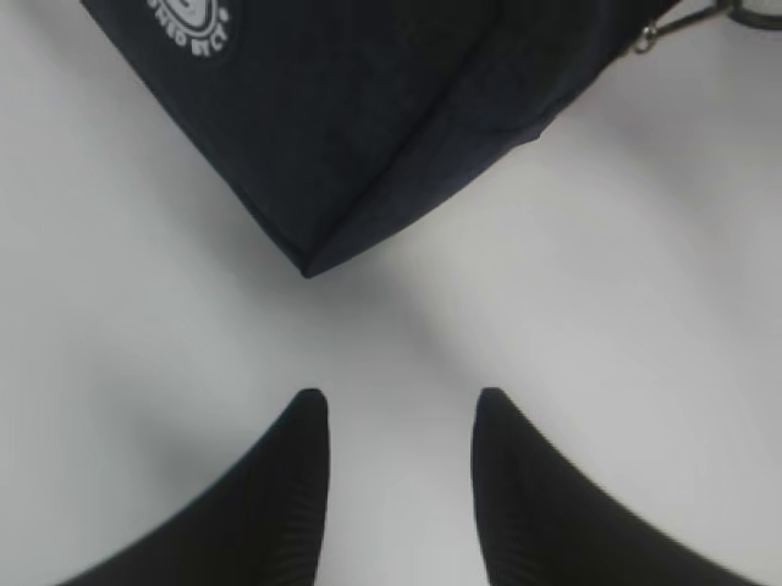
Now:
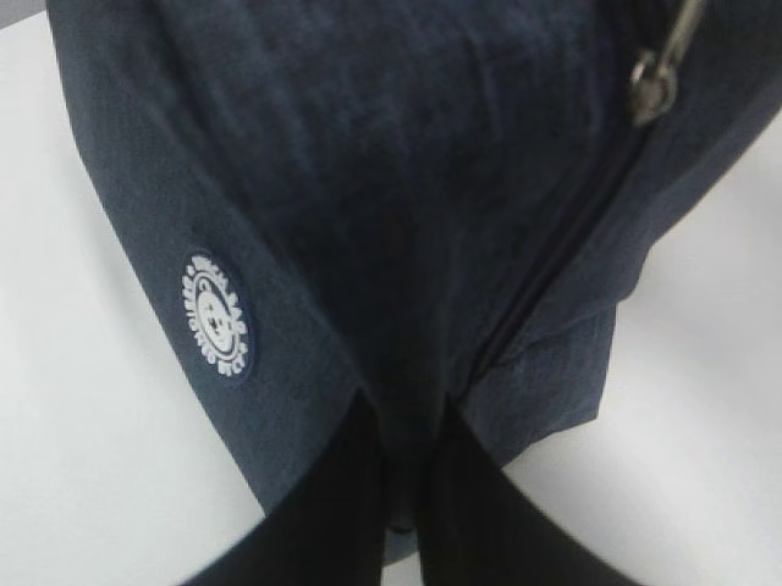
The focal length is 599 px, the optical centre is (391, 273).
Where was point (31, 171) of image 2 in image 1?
out of view
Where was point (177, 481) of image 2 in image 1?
[157, 204]
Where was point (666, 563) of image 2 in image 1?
[589, 246]
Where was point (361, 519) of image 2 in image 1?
on the gripper
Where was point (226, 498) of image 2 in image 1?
[212, 217]
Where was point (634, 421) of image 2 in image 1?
[569, 139]
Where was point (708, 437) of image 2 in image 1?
[624, 150]
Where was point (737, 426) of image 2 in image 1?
[646, 140]
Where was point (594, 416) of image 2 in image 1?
[539, 134]
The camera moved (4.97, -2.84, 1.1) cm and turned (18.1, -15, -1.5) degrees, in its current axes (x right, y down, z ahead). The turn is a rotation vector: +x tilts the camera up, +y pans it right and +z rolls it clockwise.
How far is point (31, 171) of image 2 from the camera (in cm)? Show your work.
Same point in image 1: out of view, so can't triangulate
Depth by eye ≈ 27.3 cm
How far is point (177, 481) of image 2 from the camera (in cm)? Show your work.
Same point in image 1: (157, 204)
Lens distortion: small
With the camera's turn undone = (157, 204) rotated by (-18.1, 15, 1.5) degrees = (323, 391)
Disparity in x = 323 - 177 = 146 px
Pixels from centre = 323 - 391 = -68 px
Depth = (focal length * move right - pixels from centre * move ahead) / disparity = (599 * 4.97 - (-68) * 1.1) / 146 = (2977.03 - (-74.8)) / 146 = 3051.83 / 146 = 20.9 cm
